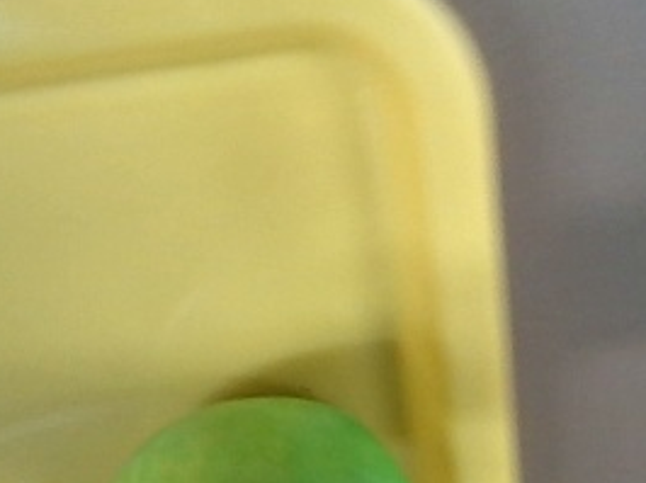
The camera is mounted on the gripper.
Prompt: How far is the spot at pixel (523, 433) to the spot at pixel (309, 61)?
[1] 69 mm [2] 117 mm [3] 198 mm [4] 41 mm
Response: [2] 117 mm

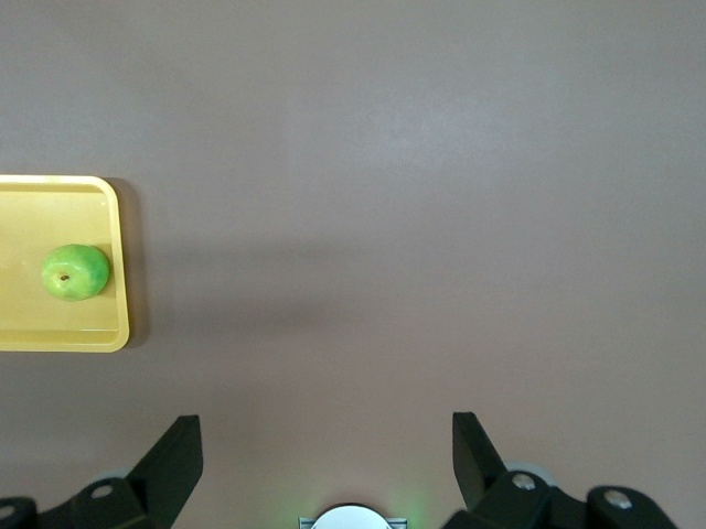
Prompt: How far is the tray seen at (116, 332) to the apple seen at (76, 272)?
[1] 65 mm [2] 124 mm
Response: [2] 124 mm

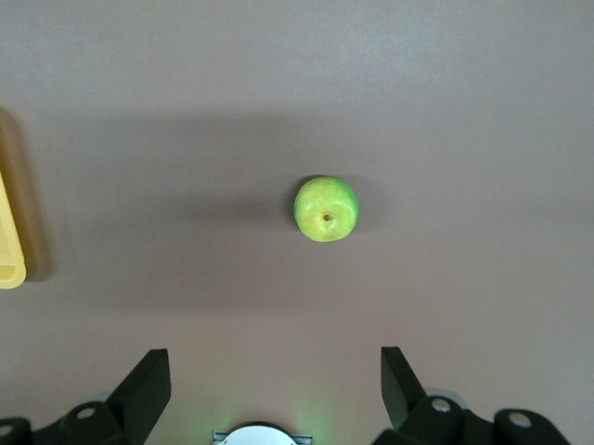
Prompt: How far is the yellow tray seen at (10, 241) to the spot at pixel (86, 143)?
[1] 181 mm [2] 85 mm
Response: [1] 181 mm

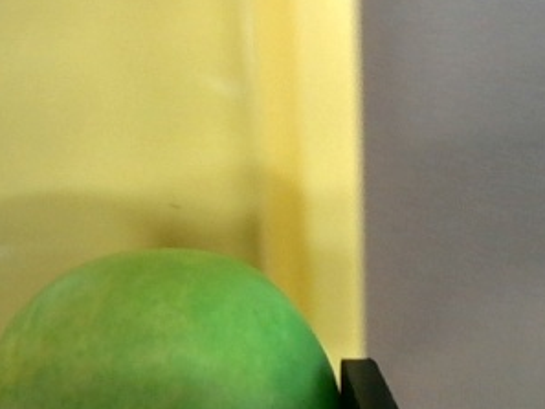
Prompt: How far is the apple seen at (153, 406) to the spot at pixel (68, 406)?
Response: 15 mm

